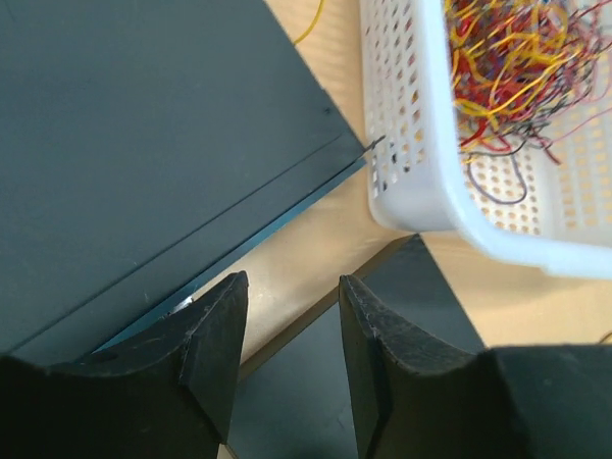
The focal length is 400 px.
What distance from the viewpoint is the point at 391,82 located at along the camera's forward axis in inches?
8.63

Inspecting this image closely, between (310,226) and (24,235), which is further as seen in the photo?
(310,226)

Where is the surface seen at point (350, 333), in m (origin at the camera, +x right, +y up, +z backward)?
(0.012, -0.027, -0.104)

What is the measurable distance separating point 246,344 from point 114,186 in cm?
10.2

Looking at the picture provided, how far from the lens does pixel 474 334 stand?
0.246m

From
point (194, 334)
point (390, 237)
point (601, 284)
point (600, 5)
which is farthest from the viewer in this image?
point (601, 284)

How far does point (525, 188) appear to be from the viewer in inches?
12.66

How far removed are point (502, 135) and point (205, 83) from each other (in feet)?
0.770

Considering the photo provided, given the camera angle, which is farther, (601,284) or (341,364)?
(601,284)

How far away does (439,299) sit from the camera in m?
0.238

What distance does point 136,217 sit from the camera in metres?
0.154

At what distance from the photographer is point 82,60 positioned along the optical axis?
0.156 meters

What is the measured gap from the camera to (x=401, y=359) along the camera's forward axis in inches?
2.73

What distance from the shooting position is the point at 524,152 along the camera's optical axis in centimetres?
33.7

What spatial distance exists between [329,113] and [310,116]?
0.039 feet

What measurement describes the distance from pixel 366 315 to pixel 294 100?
132mm

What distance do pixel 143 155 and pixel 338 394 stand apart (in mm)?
143

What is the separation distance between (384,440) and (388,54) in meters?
0.211

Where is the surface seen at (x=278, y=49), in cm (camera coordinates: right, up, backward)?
(-1.3, 8.9, -19.9)

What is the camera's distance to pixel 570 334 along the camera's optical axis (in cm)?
32.9

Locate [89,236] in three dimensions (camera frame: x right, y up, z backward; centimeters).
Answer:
(-7.9, -0.2, -14.5)

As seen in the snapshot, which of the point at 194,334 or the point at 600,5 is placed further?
the point at 600,5

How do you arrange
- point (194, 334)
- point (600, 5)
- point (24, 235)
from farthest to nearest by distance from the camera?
point (600, 5) → point (24, 235) → point (194, 334)
